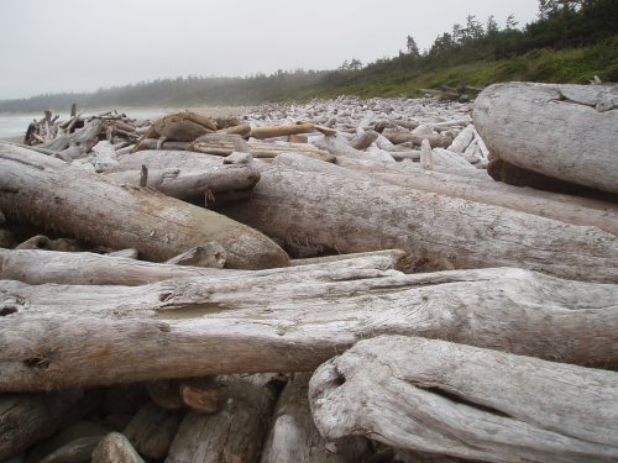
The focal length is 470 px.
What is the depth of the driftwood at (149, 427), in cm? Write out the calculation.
Edges: (162, 407), (141, 455)
Physical size: about 24.6 cm
Apparent size = sqrt((162 - 141)^2 + (455 - 407)^2) = 52 px
Depth = focal length * physical size / apparent size = 470 * 24.6 / 52 = 222.3 cm
